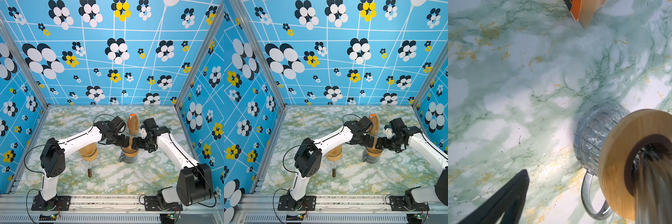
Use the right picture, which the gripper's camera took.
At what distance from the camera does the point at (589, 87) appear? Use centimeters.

19.5 cm

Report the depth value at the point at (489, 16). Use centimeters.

17.1 cm

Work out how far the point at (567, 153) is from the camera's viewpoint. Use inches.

8.3 in

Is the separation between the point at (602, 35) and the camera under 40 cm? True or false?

true

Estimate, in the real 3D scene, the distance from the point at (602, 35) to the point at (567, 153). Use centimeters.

18.6 cm

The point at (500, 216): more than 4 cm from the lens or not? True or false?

true

